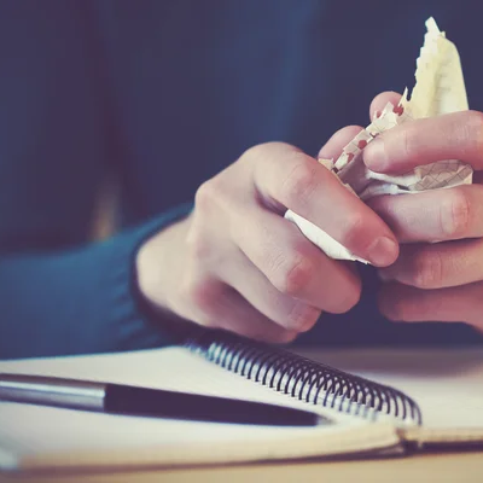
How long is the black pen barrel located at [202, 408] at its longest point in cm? My estimate is 7.2 cm.
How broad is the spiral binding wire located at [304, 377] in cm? My estimate is 1.5 cm.
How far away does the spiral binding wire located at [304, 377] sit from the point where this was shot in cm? The spiral binding wire located at [304, 377] sits about 39.0 cm away.
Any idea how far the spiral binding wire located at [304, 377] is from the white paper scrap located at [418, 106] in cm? Close to 11.0 cm.
